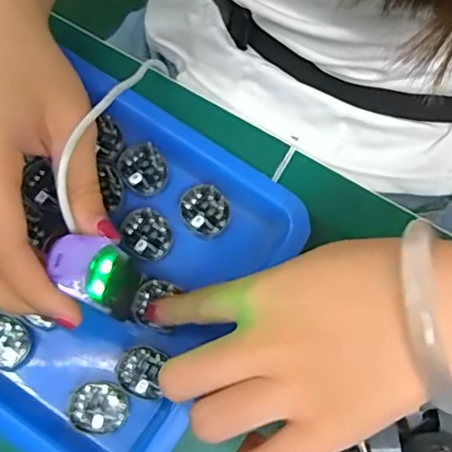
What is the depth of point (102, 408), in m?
0.27
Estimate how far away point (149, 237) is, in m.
0.30
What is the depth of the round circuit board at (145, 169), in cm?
31.5
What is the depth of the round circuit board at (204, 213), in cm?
31.0
